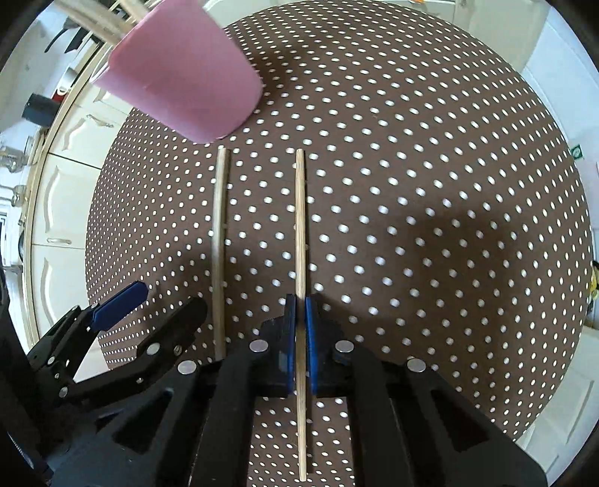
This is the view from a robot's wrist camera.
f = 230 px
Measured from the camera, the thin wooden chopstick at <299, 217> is 4.2 in away.
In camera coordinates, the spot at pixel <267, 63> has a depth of 4.8 in.
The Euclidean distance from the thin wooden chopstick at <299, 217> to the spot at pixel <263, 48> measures 5.4 in.
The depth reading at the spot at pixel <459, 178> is 3.3 in.
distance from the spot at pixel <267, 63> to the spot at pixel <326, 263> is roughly 5.4 in
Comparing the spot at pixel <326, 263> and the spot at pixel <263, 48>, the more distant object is the spot at pixel <263, 48>.
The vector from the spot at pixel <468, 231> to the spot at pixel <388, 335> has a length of 2.3 in.
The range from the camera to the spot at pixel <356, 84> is 4.0 in.
